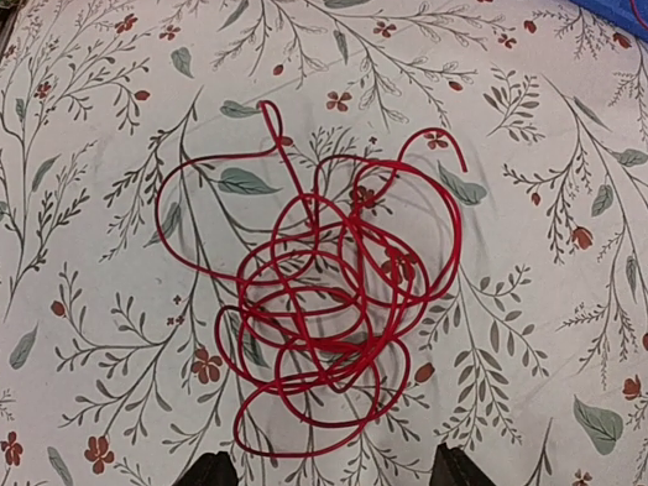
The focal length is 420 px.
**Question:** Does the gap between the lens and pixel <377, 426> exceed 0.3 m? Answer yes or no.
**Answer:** No.

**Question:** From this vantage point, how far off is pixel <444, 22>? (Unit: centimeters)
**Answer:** 22.9 cm.

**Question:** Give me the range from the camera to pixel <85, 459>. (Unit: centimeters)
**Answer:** 16.4 cm.

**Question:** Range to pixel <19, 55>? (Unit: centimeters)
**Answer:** 26.5 cm.

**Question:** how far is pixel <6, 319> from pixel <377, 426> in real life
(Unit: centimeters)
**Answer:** 20.8 cm.

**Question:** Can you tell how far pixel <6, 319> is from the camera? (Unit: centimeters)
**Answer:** 19.0 cm.

